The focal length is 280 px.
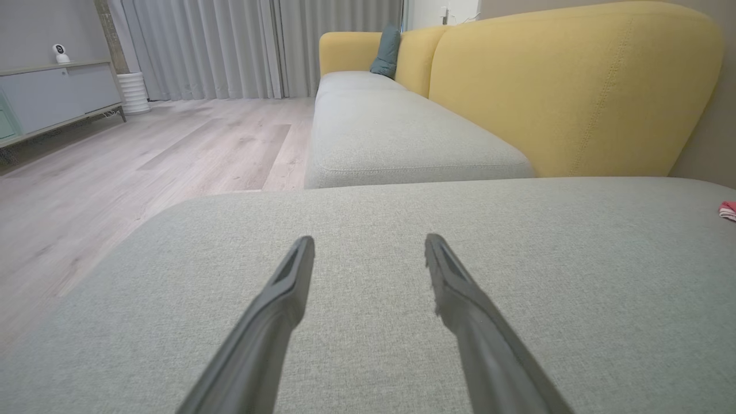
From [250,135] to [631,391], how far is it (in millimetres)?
2241

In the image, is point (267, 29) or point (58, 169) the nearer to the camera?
point (58, 169)

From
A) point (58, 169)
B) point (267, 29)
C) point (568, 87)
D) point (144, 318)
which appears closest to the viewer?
point (144, 318)

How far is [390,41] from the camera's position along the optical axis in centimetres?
215.9

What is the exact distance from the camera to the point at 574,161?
63.6 cm

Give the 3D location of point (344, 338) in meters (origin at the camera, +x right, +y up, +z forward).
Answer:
(-0.018, -0.092, 0.215)

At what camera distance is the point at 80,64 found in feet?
6.266

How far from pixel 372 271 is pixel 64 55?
10.749 ft

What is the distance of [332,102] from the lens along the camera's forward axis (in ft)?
3.917

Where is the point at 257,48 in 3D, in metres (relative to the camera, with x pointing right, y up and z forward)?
(-1.262, 1.972, 3.174)

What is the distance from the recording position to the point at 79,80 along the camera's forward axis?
6.293 ft

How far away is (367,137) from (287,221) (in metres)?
0.427

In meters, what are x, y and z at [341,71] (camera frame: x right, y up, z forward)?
(-0.240, 1.341, 2.528)

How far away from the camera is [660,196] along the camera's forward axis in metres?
0.421

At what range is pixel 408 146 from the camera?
67.9 cm

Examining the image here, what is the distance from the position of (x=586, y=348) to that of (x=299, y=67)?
151.11 inches

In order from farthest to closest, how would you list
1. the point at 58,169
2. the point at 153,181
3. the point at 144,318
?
the point at 58,169
the point at 153,181
the point at 144,318

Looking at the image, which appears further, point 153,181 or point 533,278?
point 153,181

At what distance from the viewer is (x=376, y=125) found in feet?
2.624

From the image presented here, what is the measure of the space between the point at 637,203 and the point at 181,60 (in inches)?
164.98

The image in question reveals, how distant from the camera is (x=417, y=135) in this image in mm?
721

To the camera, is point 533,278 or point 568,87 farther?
point 568,87

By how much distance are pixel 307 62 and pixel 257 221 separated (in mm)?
3583
